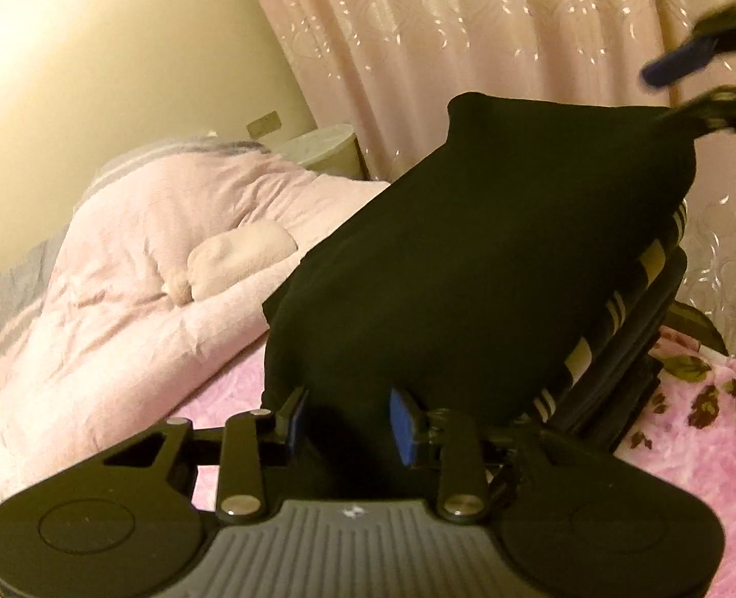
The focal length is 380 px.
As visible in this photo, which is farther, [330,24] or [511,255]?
[330,24]

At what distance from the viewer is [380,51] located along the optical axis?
1176 mm

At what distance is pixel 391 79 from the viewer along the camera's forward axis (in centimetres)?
124.8

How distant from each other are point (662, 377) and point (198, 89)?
1.873 meters

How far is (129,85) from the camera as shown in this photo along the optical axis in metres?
1.205

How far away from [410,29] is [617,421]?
4.067 ft

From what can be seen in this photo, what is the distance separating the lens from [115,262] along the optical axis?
0.804 meters

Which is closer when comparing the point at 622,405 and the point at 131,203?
the point at 622,405

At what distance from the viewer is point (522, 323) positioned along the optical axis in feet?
0.531

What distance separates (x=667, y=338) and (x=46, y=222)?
1936 millimetres

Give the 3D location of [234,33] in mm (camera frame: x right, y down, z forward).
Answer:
(-618, -1258, 1401)

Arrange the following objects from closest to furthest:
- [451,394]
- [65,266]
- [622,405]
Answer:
[451,394]
[622,405]
[65,266]

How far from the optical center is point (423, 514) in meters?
0.060

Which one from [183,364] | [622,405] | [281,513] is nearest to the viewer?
[281,513]

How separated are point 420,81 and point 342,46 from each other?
386 mm

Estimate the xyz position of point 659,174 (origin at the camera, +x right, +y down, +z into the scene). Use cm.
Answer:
(18.8, -8.2, 18.2)

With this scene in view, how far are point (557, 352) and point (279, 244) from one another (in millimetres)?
690

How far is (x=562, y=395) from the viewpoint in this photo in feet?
0.549

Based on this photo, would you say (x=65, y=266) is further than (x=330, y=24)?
No

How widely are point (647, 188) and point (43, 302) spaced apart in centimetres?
150.0

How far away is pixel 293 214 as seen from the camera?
89.3 cm

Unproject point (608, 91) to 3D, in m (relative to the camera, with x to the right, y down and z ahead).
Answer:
(0.595, -0.518, 0.699)

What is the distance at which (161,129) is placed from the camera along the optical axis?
4.539 feet
